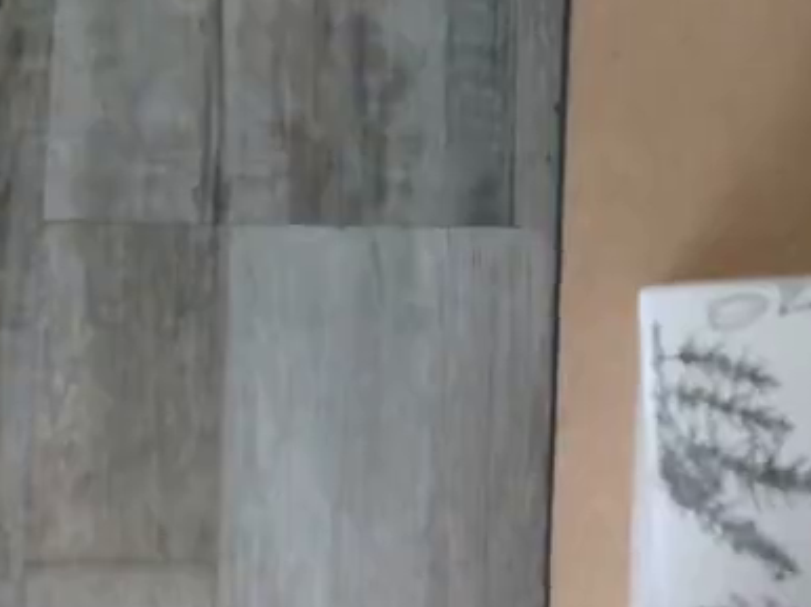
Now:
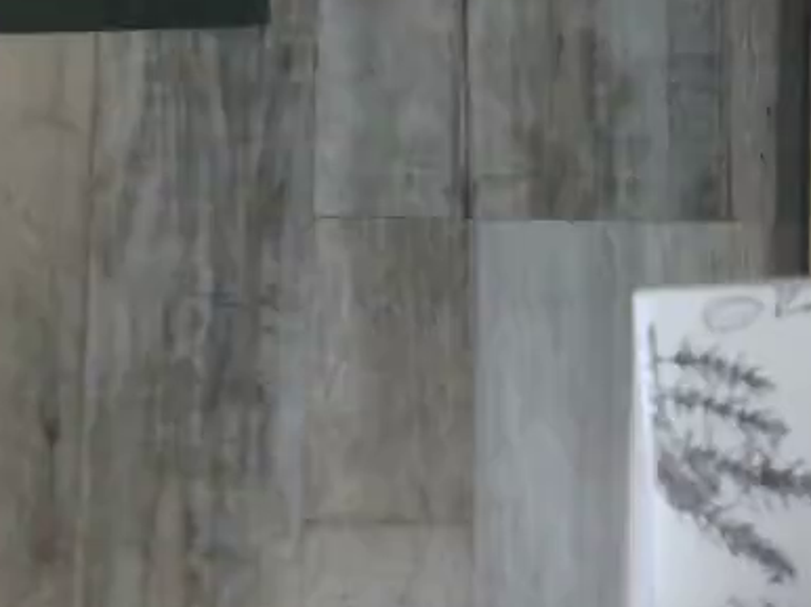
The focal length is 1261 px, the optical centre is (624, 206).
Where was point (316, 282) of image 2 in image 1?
[44, 294]
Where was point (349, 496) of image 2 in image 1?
[78, 534]
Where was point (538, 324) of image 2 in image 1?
[296, 341]
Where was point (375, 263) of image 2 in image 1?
[112, 273]
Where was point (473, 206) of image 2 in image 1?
[225, 210]
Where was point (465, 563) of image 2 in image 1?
out of view
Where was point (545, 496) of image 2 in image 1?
[299, 534]
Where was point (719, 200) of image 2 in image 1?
[501, 205]
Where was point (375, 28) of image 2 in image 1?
[118, 10]
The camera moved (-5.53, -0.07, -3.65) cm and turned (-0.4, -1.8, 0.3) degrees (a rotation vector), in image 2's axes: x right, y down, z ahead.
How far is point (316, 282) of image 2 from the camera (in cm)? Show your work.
Same point in image 1: (44, 294)
Lens distortion: small
Corrected for the turn = (44, 294) rotated by (0.4, 1.8, -0.3) degrees = (92, 287)
Parallax in x = 92 - 316 = -224 px
Pixels from centre = 92 - 624 = -532 px
Depth = (focal length × move right - pixels from centre × move ahead) / parallax = (1261 × (-5.53) - (-532) × (-3.65)) / (-224) = (-6973.33 - 1941.8) / (-224) = -8915.13 / (-224) = 39.8 cm
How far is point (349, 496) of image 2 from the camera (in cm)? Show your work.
Same point in image 1: (78, 534)
Lens distortion: small
Corrected for the turn = (78, 534) rotated by (0.4, 1.8, -0.3) degrees = (127, 523)
Parallax in x = 127 - 349 = -222 px
Pixels from centre = 127 - 624 = -497 px
Depth = (focal length × move right - pixels from centre × move ahead) / parallax = (1261 × (-5.53) - (-497) × (-3.65)) / (-222) = (-6973.33 - 1814.05) / (-222) = -8787.38 / (-222) = 39.6 cm
